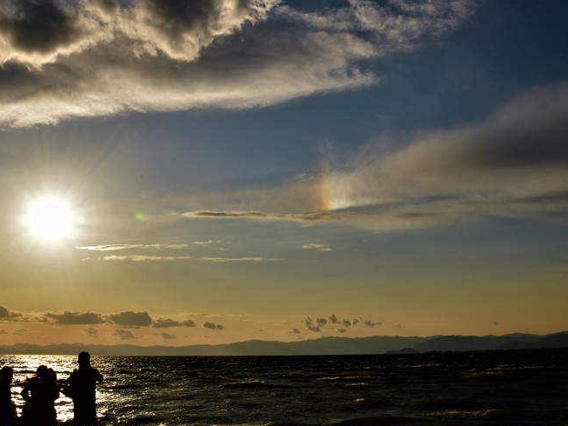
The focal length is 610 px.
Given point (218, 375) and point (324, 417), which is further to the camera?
point (218, 375)

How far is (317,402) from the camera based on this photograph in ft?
107

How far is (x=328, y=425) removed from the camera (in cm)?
2401

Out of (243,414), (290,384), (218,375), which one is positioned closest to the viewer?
(243,414)

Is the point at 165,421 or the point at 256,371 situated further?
the point at 256,371

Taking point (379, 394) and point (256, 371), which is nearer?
point (379, 394)

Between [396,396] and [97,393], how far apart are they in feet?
67.1

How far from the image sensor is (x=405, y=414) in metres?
26.6

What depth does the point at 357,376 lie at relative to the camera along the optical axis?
188 ft

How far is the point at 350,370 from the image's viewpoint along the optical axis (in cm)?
7609

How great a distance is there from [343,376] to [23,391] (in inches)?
2026

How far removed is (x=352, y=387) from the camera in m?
42.5

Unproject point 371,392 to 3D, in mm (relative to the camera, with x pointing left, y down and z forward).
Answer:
(-5536, 11303, 37969)

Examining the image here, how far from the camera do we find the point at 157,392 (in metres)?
43.0

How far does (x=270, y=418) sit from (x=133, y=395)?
17.3 metres

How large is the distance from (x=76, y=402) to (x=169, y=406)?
71.7 feet

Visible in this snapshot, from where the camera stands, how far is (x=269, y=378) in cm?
5875

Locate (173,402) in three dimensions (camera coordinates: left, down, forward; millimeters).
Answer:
(6394, 11003, 35582)

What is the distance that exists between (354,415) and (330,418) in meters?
1.33

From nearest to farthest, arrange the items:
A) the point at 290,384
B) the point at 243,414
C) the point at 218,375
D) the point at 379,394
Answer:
the point at 243,414 < the point at 379,394 < the point at 290,384 < the point at 218,375

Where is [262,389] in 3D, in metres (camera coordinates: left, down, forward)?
(1.55, 12.76, 44.03)

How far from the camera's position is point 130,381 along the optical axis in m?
57.7

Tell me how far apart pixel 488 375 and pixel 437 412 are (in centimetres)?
2808
